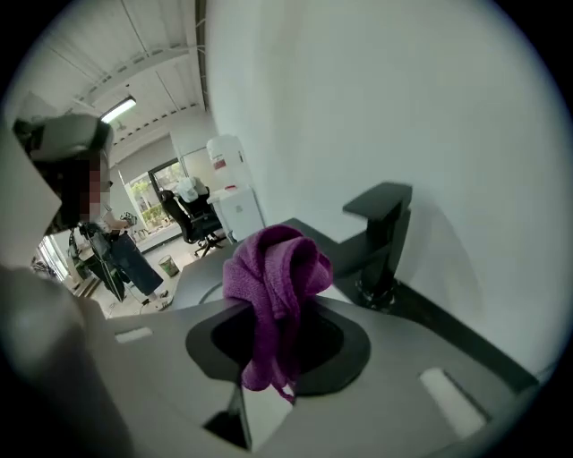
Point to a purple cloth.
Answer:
[274,272]

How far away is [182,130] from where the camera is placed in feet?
7.96

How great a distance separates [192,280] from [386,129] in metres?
0.60

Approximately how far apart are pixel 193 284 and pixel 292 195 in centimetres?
47.1

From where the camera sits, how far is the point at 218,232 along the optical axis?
240.3 cm

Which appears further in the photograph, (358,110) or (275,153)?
(275,153)

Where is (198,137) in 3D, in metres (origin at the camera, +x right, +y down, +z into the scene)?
(-2.149, -2.191, 2.614)

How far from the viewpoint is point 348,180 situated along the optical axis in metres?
0.26

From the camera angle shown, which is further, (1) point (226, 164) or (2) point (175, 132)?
(2) point (175, 132)

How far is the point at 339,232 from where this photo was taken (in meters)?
0.35

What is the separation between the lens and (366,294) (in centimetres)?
21.0

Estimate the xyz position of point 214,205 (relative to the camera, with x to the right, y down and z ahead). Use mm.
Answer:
(-989, -294, 1730)

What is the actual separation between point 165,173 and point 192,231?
2.53 m

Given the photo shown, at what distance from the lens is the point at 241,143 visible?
3.129 ft

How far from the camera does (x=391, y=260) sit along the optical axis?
0.17m

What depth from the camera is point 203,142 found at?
269.3cm

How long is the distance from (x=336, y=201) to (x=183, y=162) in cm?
381.3

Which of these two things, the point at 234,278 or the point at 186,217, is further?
the point at 186,217
